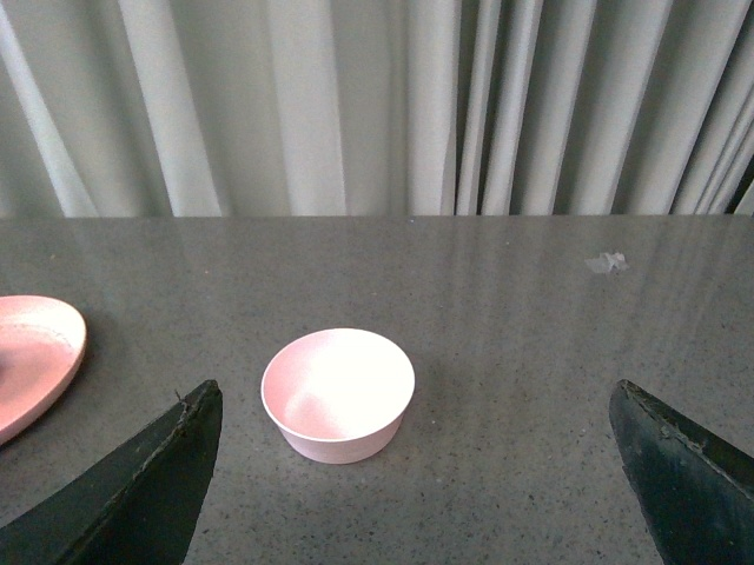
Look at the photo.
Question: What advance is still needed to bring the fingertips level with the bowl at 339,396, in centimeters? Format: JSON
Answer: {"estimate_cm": 23.6}

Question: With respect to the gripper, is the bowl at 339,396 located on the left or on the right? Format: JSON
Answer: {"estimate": "left"}

